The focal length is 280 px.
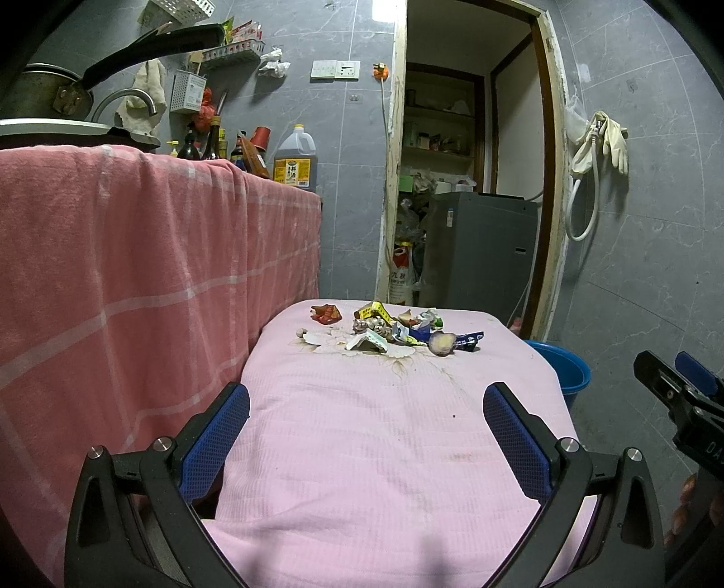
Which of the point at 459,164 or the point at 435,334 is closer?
the point at 435,334

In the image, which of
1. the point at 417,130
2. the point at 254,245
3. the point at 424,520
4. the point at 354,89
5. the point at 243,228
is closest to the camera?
the point at 424,520

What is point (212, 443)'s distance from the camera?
74mm

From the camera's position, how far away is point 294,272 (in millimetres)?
621

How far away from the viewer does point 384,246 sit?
94.6 cm

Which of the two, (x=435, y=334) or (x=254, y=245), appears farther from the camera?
(x=435, y=334)

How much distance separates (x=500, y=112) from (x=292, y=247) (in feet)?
6.822

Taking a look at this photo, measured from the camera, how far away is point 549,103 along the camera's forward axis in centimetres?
77.9

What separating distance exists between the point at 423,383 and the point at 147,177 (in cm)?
34.2

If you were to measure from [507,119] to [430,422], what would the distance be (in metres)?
2.140

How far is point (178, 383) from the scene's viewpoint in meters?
0.209

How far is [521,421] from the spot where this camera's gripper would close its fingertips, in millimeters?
76

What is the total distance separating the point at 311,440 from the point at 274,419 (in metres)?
0.048

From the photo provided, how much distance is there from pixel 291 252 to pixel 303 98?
2.127 ft

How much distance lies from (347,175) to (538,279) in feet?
2.968

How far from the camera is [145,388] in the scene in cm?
17.7

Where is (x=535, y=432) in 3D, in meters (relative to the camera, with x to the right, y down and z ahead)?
(0.055, 0.041, 0.069)

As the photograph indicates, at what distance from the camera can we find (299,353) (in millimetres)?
366

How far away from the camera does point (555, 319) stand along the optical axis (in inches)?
39.28

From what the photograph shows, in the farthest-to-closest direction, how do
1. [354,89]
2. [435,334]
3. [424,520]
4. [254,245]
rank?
1. [354,89]
2. [435,334]
3. [254,245]
4. [424,520]

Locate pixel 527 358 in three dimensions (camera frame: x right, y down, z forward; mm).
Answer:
(261, 87, 381)

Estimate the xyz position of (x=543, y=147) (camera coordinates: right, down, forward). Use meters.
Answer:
(1.010, -0.878, 1.131)

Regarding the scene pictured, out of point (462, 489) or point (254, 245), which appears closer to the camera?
point (462, 489)

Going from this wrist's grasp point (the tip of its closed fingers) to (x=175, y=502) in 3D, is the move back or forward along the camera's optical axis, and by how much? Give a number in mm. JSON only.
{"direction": "back", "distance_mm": 89}

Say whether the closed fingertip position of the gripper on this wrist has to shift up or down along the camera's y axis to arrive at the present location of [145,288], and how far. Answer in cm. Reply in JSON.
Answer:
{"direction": "up", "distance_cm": 4.7}

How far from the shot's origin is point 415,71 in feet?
5.531

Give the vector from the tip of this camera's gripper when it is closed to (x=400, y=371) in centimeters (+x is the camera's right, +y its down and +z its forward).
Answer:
(4.7, 5.0, 20.7)
